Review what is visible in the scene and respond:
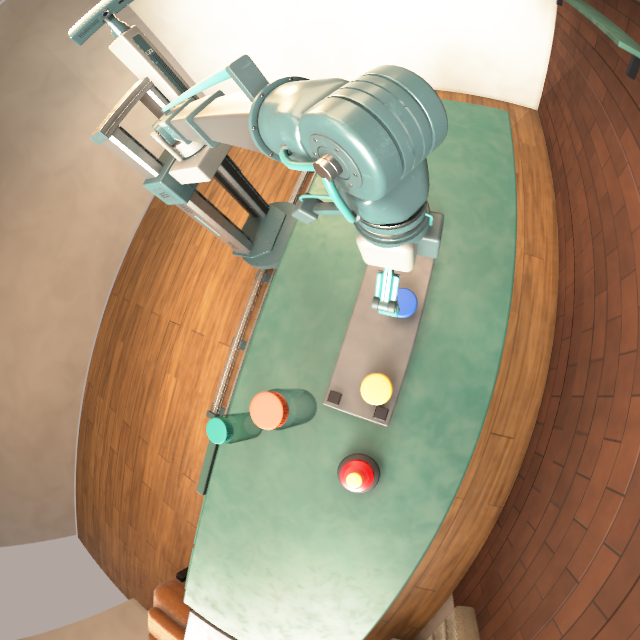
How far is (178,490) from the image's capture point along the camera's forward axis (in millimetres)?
1584

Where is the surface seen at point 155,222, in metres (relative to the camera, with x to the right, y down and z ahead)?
(-1.661, -0.984, 2.363)

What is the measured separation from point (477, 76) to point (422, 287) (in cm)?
240.3

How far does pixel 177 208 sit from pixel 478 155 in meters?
2.567

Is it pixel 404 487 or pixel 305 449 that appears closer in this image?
pixel 404 487

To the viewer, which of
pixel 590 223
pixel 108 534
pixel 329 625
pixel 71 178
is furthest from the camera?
pixel 108 534

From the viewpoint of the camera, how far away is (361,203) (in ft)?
0.566

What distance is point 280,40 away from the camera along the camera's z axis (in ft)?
5.233

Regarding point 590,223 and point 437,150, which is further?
point 590,223

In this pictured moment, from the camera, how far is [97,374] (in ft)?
7.135

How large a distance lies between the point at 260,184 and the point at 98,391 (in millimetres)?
2503

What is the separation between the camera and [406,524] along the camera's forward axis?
0.404 metres

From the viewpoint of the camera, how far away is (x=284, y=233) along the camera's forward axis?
58.28 inches

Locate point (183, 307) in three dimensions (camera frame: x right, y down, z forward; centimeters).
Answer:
(-102.3, -9.4, 192.2)

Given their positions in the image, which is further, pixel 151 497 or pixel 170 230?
pixel 170 230

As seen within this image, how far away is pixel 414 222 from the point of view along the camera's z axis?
0.648 feet

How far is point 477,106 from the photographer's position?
0.559m

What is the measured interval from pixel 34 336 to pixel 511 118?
4599 mm

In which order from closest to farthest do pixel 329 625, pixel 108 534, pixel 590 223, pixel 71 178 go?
pixel 329 625 < pixel 590 223 < pixel 71 178 < pixel 108 534

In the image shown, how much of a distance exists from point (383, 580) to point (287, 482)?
301 mm

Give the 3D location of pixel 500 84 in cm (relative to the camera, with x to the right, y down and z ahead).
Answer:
(148.6, -193.9, 136.0)

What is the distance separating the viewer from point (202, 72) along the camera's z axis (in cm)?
205.6

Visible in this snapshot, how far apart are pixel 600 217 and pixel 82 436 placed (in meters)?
4.462
